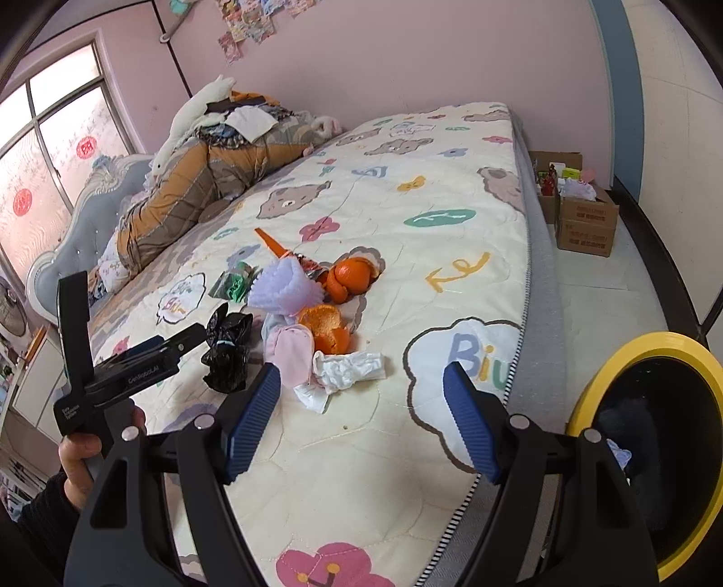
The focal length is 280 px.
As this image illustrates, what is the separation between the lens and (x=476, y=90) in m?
1.10

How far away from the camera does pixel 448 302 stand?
26.7cm

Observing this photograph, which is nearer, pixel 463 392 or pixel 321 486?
pixel 463 392

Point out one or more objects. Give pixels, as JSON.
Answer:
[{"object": "yellow-rimmed bin", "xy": [655, 456]}]

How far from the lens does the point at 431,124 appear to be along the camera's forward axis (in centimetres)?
96.7

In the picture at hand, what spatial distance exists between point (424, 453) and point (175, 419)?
290 millimetres

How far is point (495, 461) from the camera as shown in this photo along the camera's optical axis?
2.44 inches

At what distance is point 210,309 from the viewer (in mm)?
436

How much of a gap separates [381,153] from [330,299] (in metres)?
0.66

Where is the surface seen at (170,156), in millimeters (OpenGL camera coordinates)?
(-1082, 766, -1133)

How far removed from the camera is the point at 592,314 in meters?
0.75

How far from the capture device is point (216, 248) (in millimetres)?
657

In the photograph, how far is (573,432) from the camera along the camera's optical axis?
0.513ft

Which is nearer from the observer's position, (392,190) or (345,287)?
(345,287)

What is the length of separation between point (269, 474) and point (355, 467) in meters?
0.08

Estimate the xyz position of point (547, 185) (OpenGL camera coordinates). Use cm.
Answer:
(95.5, 55.6, -112.5)

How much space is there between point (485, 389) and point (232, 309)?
1.228ft

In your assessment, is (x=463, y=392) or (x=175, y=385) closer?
(x=463, y=392)
